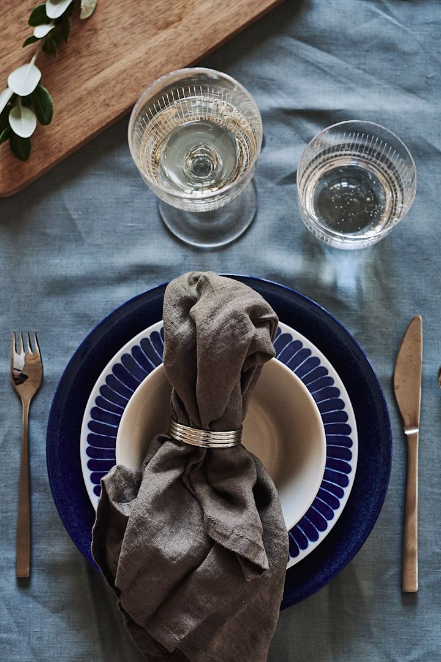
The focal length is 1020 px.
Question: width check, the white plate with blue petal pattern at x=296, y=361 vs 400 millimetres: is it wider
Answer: no

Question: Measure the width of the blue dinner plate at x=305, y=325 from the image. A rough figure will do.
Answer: around 271 millimetres

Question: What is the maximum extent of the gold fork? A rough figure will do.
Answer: around 204 millimetres

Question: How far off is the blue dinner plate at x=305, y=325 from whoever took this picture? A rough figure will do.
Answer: around 823 millimetres

